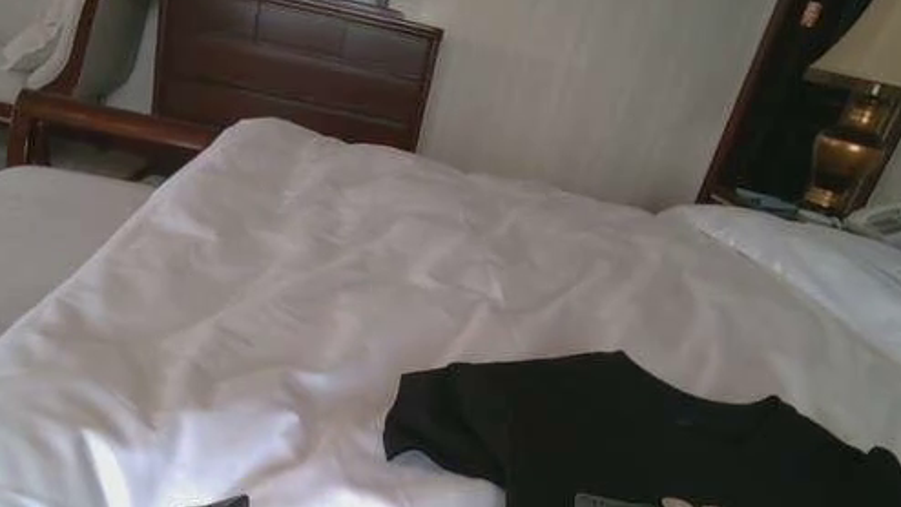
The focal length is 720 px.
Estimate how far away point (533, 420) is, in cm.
60.1
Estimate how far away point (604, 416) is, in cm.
65.5
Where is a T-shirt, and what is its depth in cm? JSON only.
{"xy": [568, 431], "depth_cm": 60.7}
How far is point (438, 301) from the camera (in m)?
0.867
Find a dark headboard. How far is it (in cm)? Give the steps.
Location: (248, 48)
Edge pixels: (160, 37), (427, 95)
Span in the image = √((427 − 160)² + (95 − 37)²) = 273 px
Actual span ≈ 113.3 cm
Distance = focal length × actual span / span in the image = 720 × 113.3 / 273 = 298.8 cm
